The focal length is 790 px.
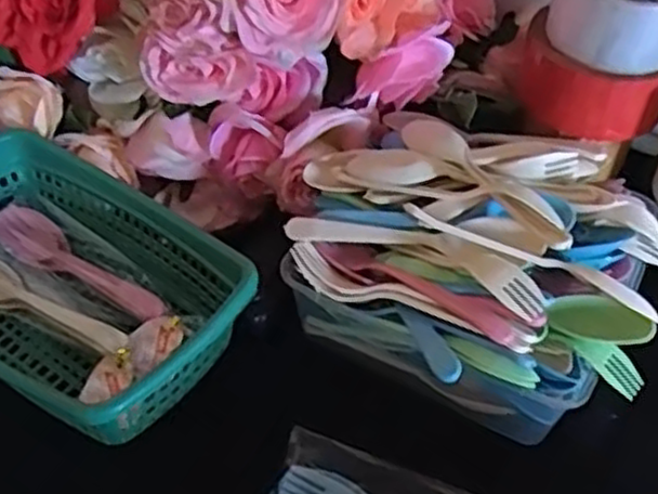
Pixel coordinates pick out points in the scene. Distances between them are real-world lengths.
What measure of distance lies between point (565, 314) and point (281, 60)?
0.810ft

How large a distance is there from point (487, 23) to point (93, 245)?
0.342 meters

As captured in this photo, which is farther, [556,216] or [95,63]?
[95,63]

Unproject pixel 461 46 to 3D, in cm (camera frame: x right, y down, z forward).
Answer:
(10.1, -15.3, 60.3)

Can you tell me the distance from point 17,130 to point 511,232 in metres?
0.357

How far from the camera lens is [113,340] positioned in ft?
1.641

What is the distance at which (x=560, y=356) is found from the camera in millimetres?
456

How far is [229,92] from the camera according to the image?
53.0 cm

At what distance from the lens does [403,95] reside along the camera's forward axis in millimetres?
559

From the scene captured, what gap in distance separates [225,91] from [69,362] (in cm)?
20.7

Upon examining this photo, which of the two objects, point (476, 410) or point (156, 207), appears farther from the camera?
point (156, 207)

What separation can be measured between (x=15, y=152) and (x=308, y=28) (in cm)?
24.1

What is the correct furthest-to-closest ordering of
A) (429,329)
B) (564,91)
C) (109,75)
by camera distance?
1. (109,75)
2. (564,91)
3. (429,329)

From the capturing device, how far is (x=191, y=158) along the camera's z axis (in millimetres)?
555

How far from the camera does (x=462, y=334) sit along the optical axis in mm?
447

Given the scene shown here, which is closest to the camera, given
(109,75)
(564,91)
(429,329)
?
(429,329)

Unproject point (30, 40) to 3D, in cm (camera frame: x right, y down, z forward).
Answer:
(-21.6, -14.9, 57.3)

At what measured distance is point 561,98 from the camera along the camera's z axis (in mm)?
532

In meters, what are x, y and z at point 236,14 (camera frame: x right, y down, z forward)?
(-0.056, -0.141, 0.481)

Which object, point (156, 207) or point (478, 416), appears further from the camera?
point (156, 207)

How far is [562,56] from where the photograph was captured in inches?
21.04

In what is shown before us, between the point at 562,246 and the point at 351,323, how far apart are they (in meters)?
0.145

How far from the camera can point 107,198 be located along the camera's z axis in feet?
1.899
